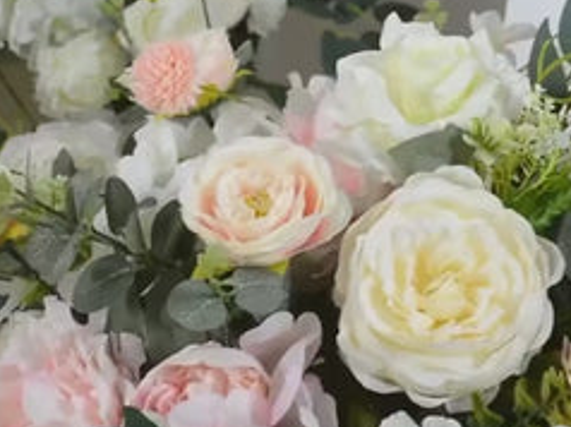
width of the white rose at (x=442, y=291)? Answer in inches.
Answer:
4.1 inches.
